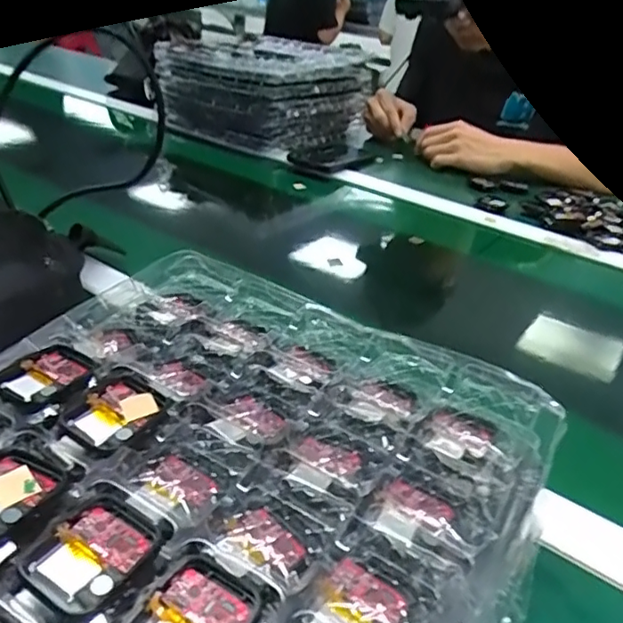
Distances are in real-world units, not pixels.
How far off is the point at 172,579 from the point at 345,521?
74 millimetres

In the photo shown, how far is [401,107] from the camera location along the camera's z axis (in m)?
1.035

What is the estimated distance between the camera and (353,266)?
1234 mm

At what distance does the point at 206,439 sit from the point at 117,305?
120 millimetres

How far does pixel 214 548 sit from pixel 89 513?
5.3 cm

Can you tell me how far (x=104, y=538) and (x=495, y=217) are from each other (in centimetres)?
65.1

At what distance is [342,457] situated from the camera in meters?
0.270

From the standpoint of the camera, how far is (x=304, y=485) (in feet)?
0.840

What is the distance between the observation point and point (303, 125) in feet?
3.043

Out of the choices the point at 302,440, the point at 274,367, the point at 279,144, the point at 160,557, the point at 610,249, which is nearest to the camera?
the point at 160,557

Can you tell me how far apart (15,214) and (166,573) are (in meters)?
0.288

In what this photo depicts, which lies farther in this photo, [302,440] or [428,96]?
[428,96]

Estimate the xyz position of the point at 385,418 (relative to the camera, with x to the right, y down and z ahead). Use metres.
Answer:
(0.038, 0.056, 0.300)

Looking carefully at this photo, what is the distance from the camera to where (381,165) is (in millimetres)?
974

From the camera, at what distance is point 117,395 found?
285 millimetres

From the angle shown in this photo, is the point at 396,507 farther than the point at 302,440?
No

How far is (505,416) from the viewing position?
0.981ft

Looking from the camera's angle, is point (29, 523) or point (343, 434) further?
point (343, 434)

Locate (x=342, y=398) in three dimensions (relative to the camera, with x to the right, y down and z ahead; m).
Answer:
(0.016, 0.046, 0.308)

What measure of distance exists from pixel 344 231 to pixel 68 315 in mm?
874

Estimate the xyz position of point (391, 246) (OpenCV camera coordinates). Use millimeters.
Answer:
(172, -141, 1251)

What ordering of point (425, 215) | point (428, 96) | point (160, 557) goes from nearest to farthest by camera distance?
point (160, 557) → point (425, 215) → point (428, 96)

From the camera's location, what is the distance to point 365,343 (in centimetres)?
34.3
